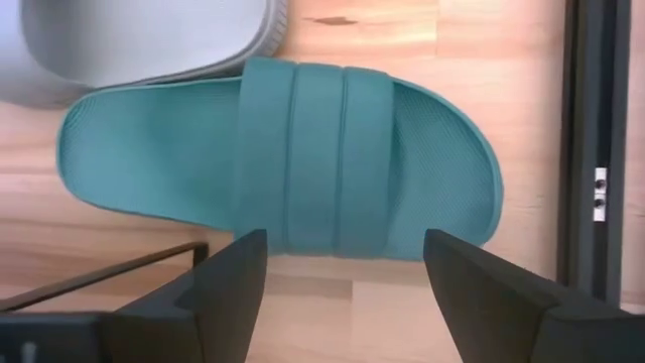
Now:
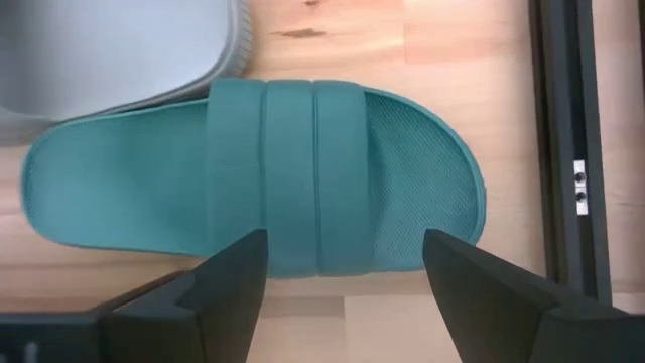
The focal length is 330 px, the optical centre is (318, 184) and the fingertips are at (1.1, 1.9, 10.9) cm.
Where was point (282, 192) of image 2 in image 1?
[305, 175]
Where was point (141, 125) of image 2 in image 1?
[174, 97]
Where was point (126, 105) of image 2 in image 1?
[161, 77]
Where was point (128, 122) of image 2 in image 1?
[162, 94]
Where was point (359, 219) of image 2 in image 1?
[377, 206]
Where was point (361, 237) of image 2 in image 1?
[377, 223]
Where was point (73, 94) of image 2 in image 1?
[113, 63]
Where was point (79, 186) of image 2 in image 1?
[110, 151]
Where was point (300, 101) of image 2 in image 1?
[330, 86]
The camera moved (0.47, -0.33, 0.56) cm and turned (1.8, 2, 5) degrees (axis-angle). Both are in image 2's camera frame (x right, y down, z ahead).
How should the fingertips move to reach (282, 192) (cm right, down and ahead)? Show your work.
Match in image 1: (305, 175)
Lens distortion: small
With the camera's turn undone = (305, 175) rotated by (-1.8, -2, -5) degrees = (293, 187)
Parallax in x = 293 − 282 = 11 px
Pixels from centre = 293 − 318 = -25 px
Depth = (focal length × move right − pixels from centre × move ahead) / parallax = (330 × 0.47 − (-25) × 0.56) / 11 = (155.1 − (-14)) / 11 = 169.1 / 11 = 15.4 cm
Right of the camera = (x − centre x) × depth / focal length = (282 − 318) × 15.4 / 330 = -1.7 cm
Down from the camera = (y − centre y) × depth / focal length = (192 − 184) × 15.4 / 330 = 0.4 cm
Offset = (right, down, depth) − fingertips = (-1.7, 0.4, 15.4) − (1.1, 1.9, 10.9) = (-2.8, -1.5, 4.5) cm
If I closed now, would that point be between the fingertips? no
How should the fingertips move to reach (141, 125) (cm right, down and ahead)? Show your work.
Match in image 1: (174, 97)
Lens distortion: small
With the camera's turn undone = (174, 97) rotated by (-1.8, -2, -5) degrees = (154, 120)
Parallax in x = 154 − 141 = 13 px
Pixels from centre = 154 − 318 = -164 px
Depth = (focal length × move right − pixels from centre × move ahead) / parallax = (330 × 0.47 − (-164) × 0.56) / 13 = (155.1 − (-91.84)) / 13 = 246.94 / 13 = 19.0 cm
Right of the camera = (x − centre x) × depth / focal length = (141 − 318) × 19.0 / 330 = -10.2 cm
Down from the camera = (y − centre y) × depth / focal length = (125 − 184) × 19.0 / 330 = -3.4 cm
Offset = (right, down, depth) − fingertips = (-10.2, -3.4, 19.0) − (1.1, 1.9, 10.9) = (-11.3, -5.3, 8.1) cm
If I closed now, would that point be between the fingertips? no
